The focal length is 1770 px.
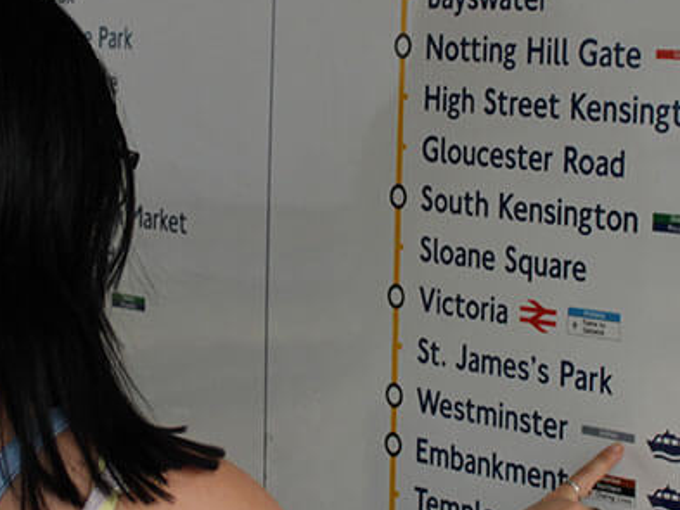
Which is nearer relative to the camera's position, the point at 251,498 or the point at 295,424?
the point at 251,498

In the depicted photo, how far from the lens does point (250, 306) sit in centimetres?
219

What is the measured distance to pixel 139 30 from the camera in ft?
7.62

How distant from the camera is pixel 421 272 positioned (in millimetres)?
1943

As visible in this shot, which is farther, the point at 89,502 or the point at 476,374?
the point at 476,374

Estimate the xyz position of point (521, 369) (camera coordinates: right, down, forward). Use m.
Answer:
(0.19, 0.12, 1.85)

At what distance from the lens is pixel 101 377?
1279 mm

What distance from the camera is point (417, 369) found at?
6.44 ft

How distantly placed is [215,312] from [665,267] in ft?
2.36

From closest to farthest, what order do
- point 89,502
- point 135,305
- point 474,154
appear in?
point 89,502 < point 474,154 < point 135,305

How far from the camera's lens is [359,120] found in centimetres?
200

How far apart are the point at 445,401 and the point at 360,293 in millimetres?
172

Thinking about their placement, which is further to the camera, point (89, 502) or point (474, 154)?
point (474, 154)

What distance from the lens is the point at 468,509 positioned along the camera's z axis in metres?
1.93

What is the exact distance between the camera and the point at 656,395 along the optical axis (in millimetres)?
1734

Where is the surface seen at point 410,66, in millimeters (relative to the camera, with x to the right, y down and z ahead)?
(78, -206, 1930)

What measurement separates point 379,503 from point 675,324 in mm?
483

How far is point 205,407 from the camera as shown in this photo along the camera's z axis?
7.53 feet

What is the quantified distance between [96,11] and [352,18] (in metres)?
0.53

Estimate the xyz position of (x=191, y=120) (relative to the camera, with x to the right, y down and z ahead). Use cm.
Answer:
(-19, -17, 225)

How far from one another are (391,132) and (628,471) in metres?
0.46

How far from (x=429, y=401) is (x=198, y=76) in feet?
1.80

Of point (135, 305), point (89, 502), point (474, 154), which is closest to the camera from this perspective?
point (89, 502)
